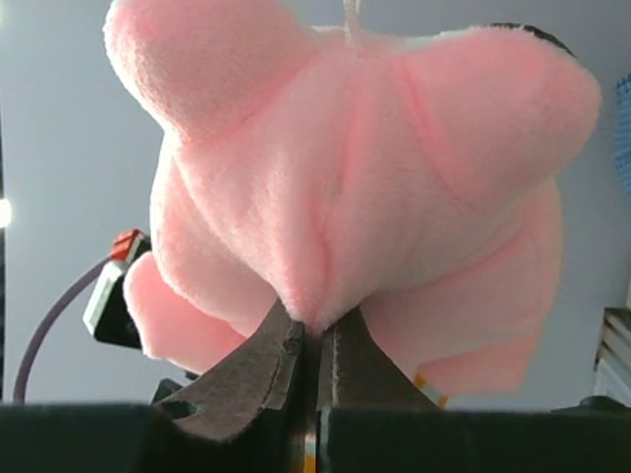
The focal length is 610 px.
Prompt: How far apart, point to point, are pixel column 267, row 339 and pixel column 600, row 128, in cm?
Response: 76.8 cm

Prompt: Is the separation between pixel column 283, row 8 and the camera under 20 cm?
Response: yes

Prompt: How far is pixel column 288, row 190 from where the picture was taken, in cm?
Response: 11.4 cm

